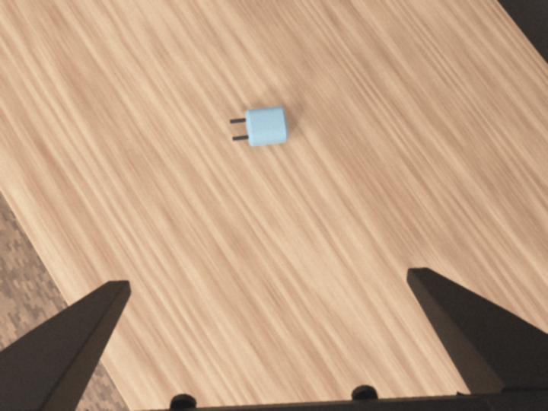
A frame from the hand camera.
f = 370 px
Relative to the camera, the surface at x=101, y=116 sits at a depth of 391 millimetres.
The camera is separated from the surface at x=126, y=221 by 375 millimetres.
The plug at pixel x=264, y=125 lies at a distance from the surface at x=491, y=253 of about 278 millimetres.
The range from the camera to the plug at pixel x=264, y=125 is 377 millimetres.
